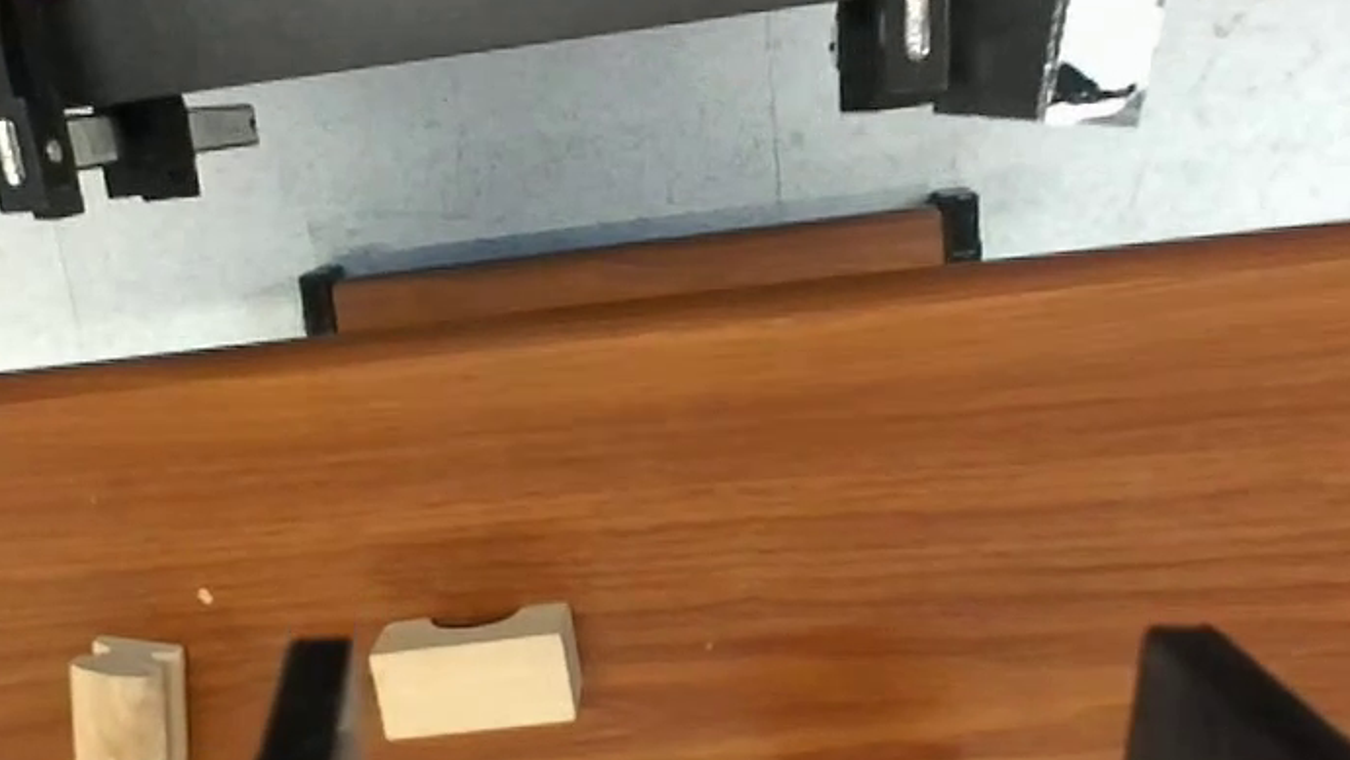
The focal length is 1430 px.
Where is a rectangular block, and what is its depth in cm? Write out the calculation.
Position in the image: (462, 676)
Edges: (470, 627), (481, 730)
Span in the image = √((481 - 470)² + (730 - 627)²) = 104 px
True span ≈ 3.3 cm
Distance from the camera = focal length × true span / span in the image = 1430 × 3.3 / 104 = 45.4 cm
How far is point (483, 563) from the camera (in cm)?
46.7
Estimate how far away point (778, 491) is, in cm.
44.5
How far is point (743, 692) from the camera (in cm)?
46.8
